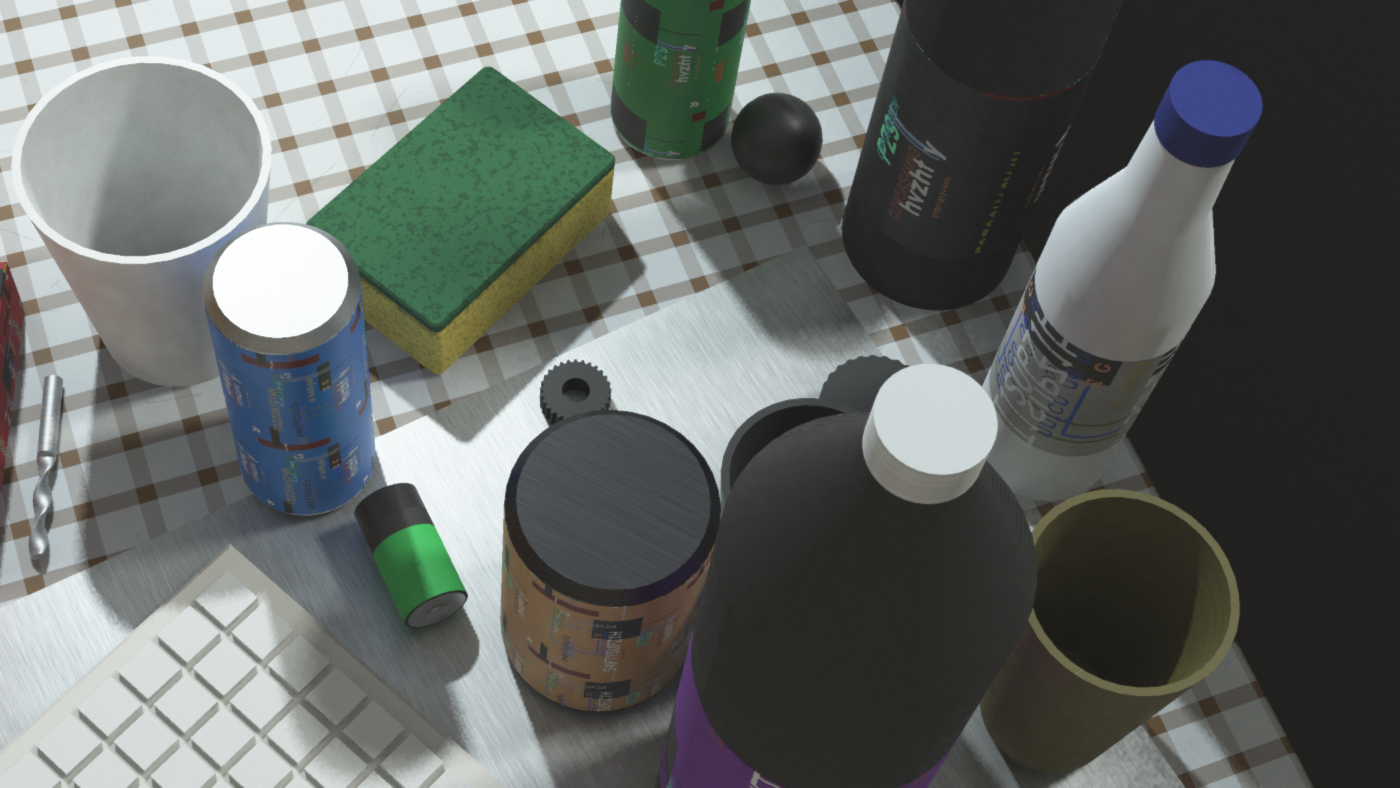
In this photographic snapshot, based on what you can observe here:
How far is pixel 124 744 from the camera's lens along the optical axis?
72.8 cm

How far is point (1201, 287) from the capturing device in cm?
71.2

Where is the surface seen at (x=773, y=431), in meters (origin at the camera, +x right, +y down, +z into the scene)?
(0.027, 0.014, 0.737)

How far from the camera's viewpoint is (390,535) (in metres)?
0.77

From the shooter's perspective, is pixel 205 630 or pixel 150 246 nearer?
pixel 205 630

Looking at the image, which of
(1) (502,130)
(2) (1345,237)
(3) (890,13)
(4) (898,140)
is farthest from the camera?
(2) (1345,237)

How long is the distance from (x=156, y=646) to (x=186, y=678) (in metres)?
0.02

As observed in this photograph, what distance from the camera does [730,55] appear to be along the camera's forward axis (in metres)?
0.84

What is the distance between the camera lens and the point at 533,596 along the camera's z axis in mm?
695

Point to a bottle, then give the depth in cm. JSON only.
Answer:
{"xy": [1117, 291], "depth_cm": 70.4}

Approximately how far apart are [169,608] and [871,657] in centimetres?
33.6

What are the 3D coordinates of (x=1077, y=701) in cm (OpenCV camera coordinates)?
(12.8, 10.4, 69.2)

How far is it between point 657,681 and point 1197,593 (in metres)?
0.20

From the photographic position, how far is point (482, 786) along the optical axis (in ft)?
2.42

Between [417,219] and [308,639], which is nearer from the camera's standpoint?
[308,639]

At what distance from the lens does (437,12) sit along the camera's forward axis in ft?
3.03

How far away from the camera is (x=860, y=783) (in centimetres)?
58.9

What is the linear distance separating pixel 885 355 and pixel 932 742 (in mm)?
308
